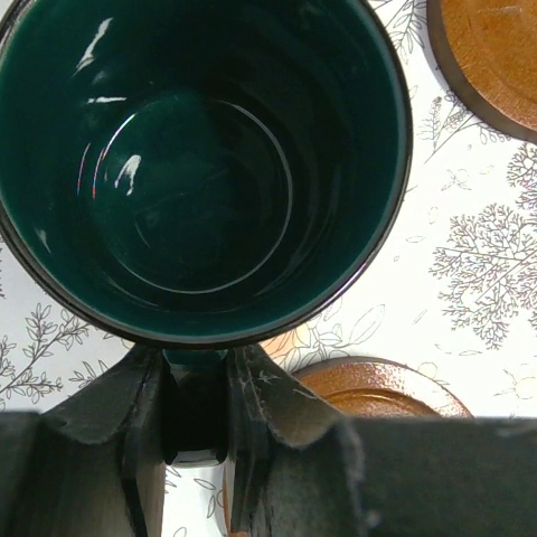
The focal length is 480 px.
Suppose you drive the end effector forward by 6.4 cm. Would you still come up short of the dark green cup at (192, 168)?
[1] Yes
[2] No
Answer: 2
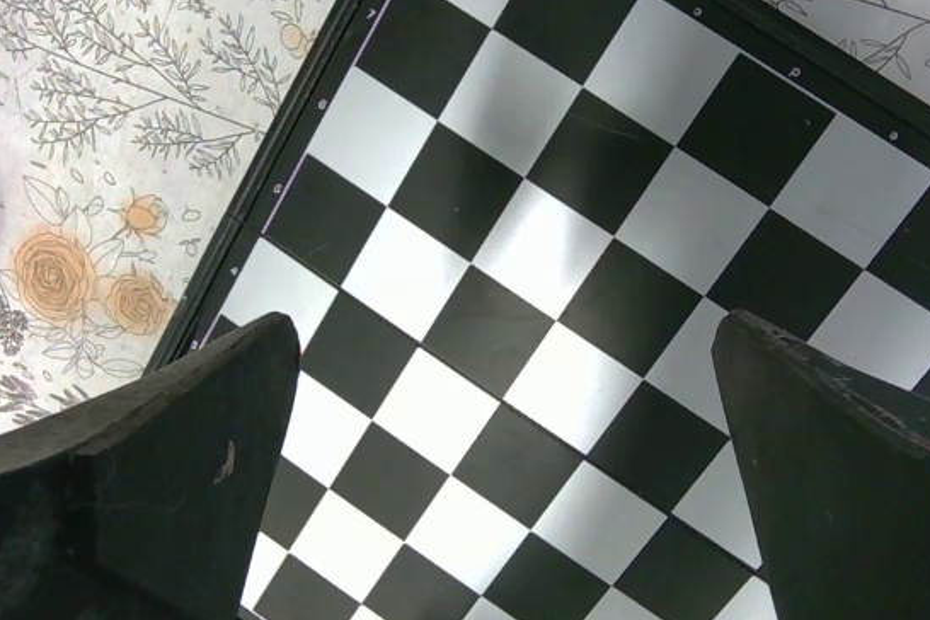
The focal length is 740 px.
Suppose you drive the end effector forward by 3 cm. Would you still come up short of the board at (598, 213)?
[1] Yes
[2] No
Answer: 1
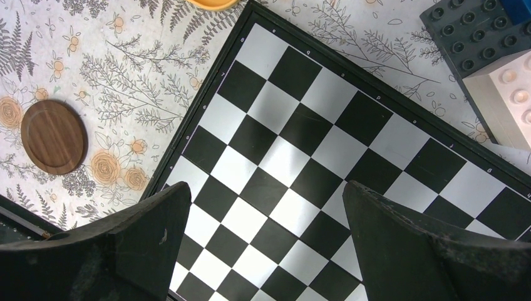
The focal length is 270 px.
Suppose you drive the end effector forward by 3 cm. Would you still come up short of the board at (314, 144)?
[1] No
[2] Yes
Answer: 2
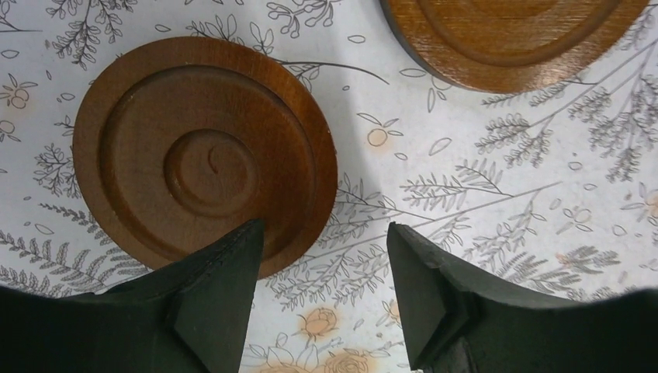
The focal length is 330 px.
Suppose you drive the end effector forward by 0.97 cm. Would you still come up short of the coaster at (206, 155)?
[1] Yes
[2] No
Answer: 1
